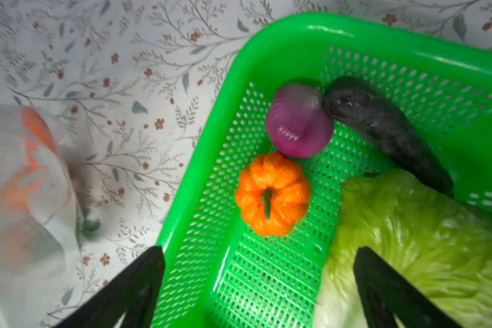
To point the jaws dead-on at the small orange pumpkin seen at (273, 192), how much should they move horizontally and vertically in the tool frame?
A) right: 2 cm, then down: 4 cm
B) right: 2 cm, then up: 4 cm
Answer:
A
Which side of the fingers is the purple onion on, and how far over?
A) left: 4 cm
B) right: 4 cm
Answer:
B
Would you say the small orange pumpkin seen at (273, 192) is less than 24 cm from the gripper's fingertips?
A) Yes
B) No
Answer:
A
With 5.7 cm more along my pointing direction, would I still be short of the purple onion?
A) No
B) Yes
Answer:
B
